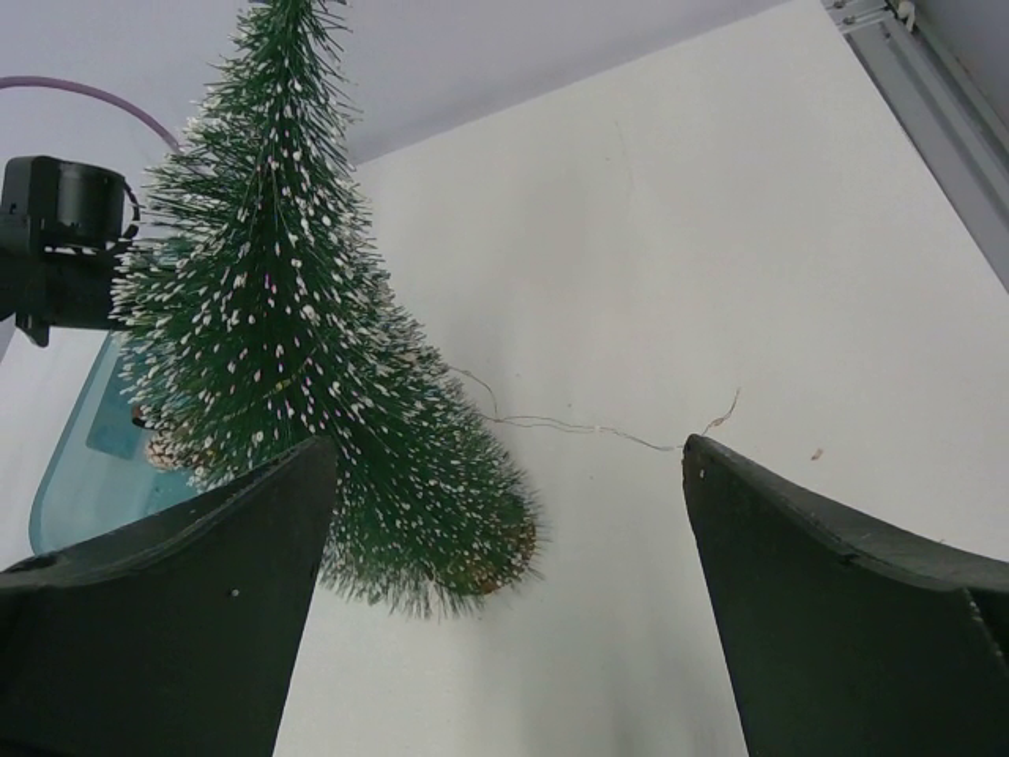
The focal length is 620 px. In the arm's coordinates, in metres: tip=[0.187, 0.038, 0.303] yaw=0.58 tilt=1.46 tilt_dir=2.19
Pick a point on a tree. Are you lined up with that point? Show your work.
Tree: at (300, 363)
Going straight down, the gripper lands at: (688, 643)
Gap right in the image ≈ -0.053 m
Gap up in the image ≈ 0.027 m
Image right, in the arm's axes = (cos(yaw), sin(yaw)) = (cos(0.58), sin(0.58)) = (0.836, 0.548)
Image up, in the arm's axes = (-sin(yaw), cos(yaw)) = (-0.548, 0.836)
Move = gap right × image right + gap up × image up = -0.053 × (0.836, 0.548) + 0.027 × (-0.548, 0.836) = (-0.059, -0.006) m
Goal = tip + move = (0.187, 0.038) + (-0.059, -0.006) = (0.128, 0.032) m
Distance to move = √((-0.059)² + (-0.006)²) = 0.059 m
Lined up (within 0.02 m)? 0.059 ≥ 0.02, so no
